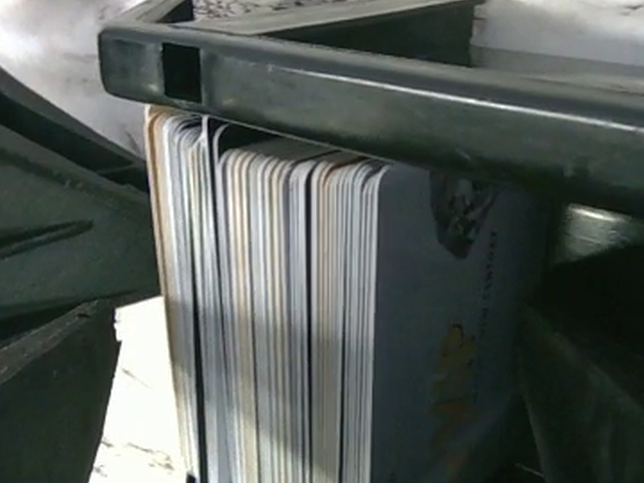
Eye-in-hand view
In the actual world, the surface at column 297, row 356 is how far from the surface at column 247, row 480?
Around 0.037 m.
In the actual world, the surface at column 566, row 296 is how far from the surface at column 113, row 118?
Around 0.151 m.
In the actual world, the surface at column 86, row 106 is how far from the surface at column 292, row 76?
Around 0.166 m.
distance camera the surface at column 86, row 106
It's 0.232 m away.
What is the depth value of the surface at column 297, row 356?
It's roughly 0.121 m from the lens.
